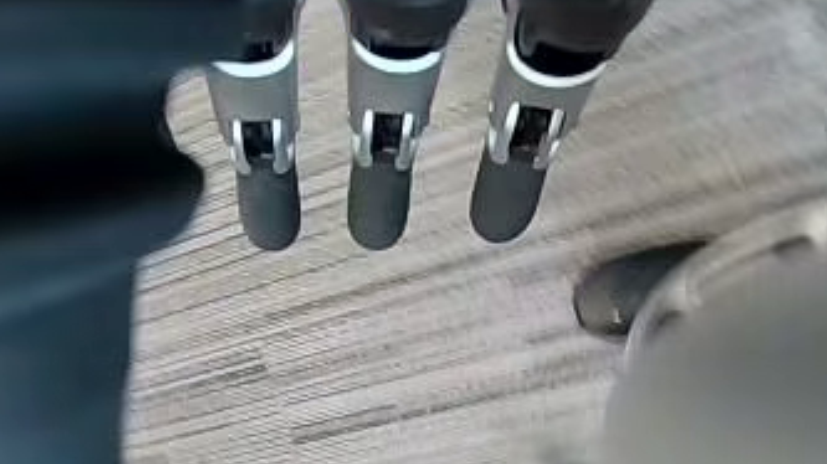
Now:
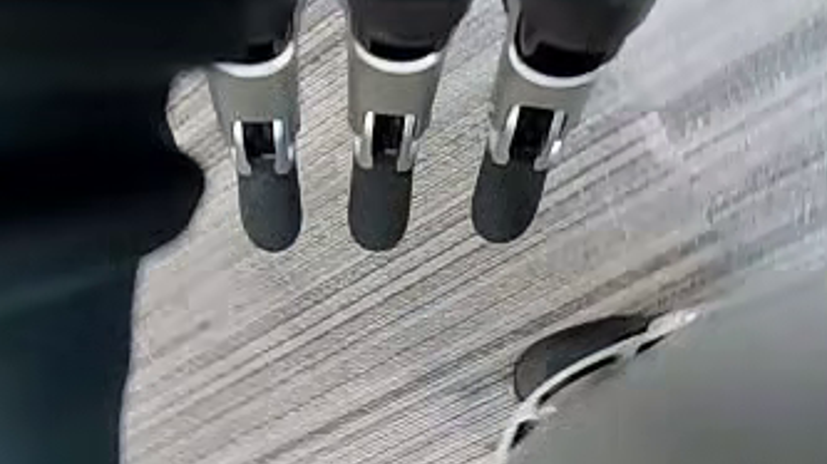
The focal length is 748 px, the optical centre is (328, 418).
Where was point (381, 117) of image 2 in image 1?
on the gripper
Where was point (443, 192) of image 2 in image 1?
hidden
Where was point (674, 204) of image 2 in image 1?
[794, 103]
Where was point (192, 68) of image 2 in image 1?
on the gripper
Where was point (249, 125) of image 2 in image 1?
on the gripper
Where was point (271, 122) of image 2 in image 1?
on the gripper
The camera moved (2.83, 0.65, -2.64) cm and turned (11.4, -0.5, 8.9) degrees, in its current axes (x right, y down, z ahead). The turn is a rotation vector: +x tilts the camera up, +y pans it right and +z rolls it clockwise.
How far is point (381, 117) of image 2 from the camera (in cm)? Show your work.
Match in image 1: it moves with the camera, so can't triangulate
Depth ≈ 14.4 cm
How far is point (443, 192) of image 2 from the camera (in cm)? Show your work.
Match in image 1: hidden, so can't triangulate
Depth ≈ 61.0 cm
